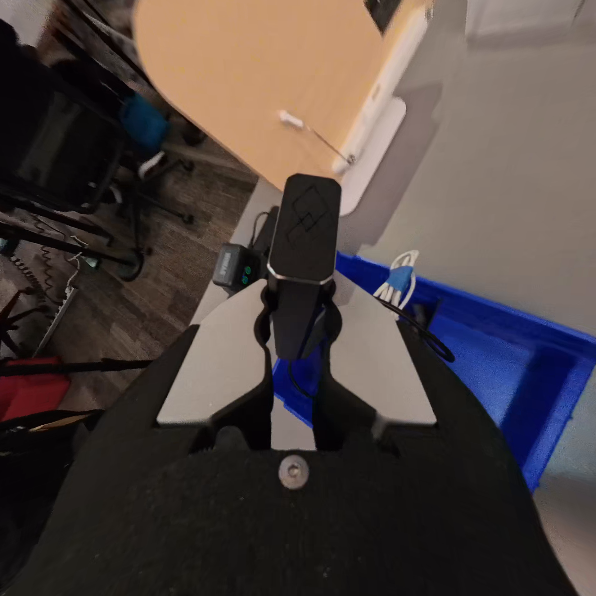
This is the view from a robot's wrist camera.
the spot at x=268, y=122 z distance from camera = 27 centimetres.
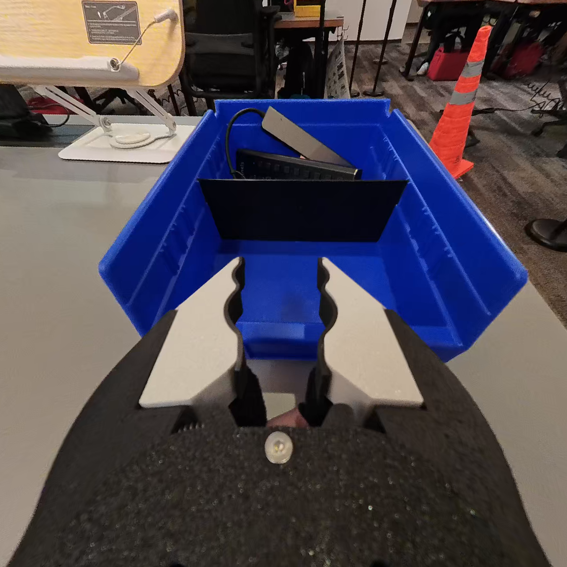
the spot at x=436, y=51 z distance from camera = 307 centimetres.
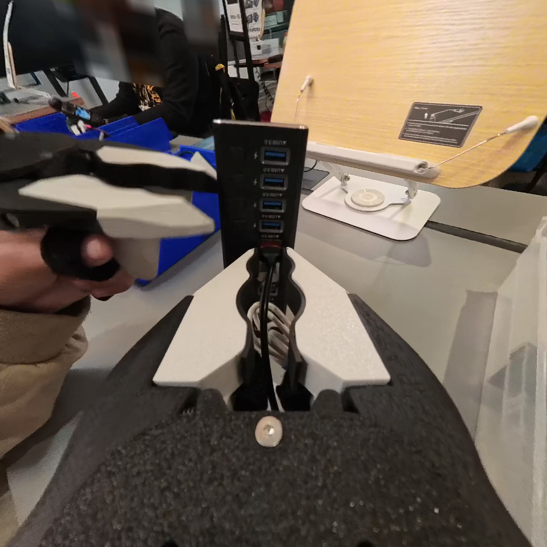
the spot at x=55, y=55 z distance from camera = 246 centimetres.
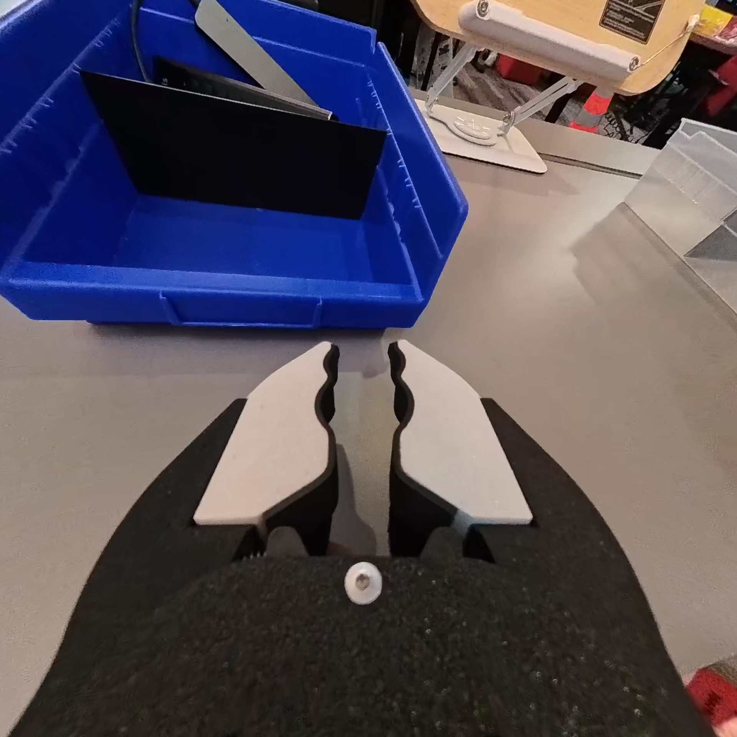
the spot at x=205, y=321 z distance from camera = 17 centimetres.
